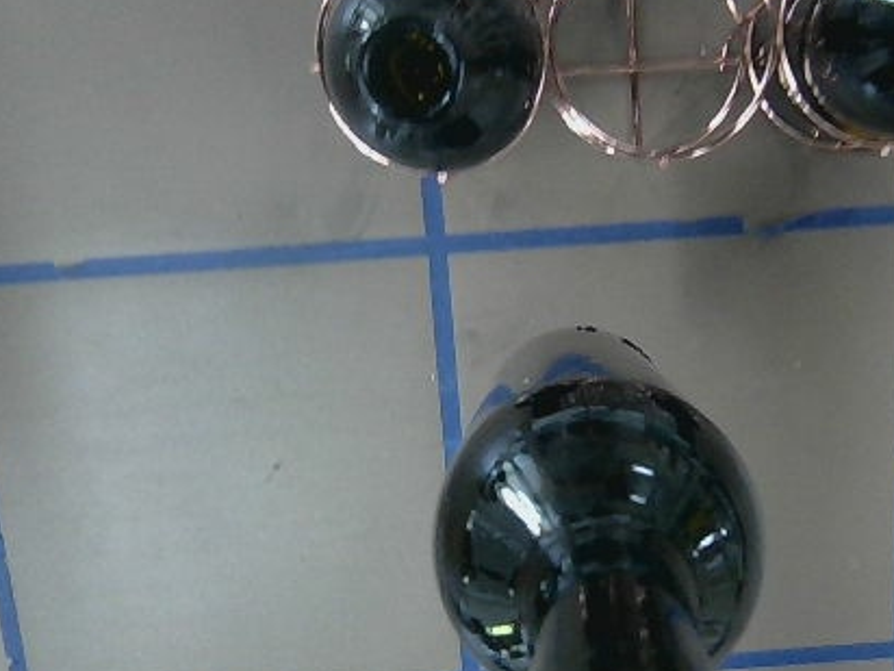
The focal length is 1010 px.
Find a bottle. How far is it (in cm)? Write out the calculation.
Pixel: (595, 535)
Edge pixels: (452, 617), (745, 617)
Size in pixels = 745 - 452 = 293 px
Actual size ≈ 6.1 cm
Distance from the camera = focal length · actual size / size in pixels = 1010 · 6.1 / 293 = 21.0 cm
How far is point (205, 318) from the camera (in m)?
0.51
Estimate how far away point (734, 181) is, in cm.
49.7
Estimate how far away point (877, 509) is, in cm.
53.6
